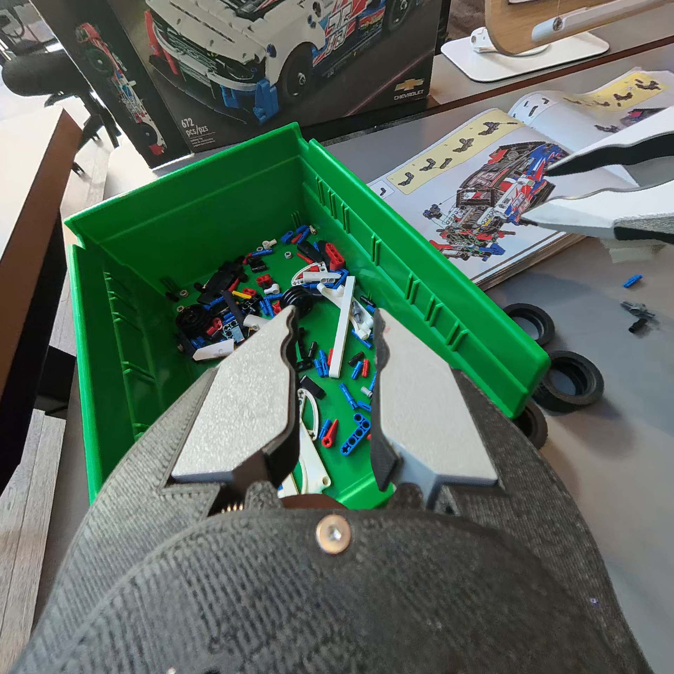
### Tell me how far into the scene the spot at x=91, y=523 sits, measured from the camera. Answer in cm.
5.5 centimetres, roughly.

### please estimate depth for the spot at x=91, y=196
Answer in cm.
Depth: 166.5 centimetres.

### what depth is the spot at x=0, y=106 at
Answer in cm.
243.5 centimetres from the camera.

### Does the spot at x=470, y=5 lie farther from the camera than the spot at x=109, y=423?
Yes

### Tell me if the spot at x=653, y=83 is farther away than the spot at x=79, y=520.
Yes

### Measure how far the spot at x=109, y=423 and the spot at x=0, y=106 are from each other. Answer in cm.
I get 412.7 centimetres.

### distance from the spot at x=91, y=196 to the spot at x=653, y=83 in cm?
My estimate is 232.5 centimetres.

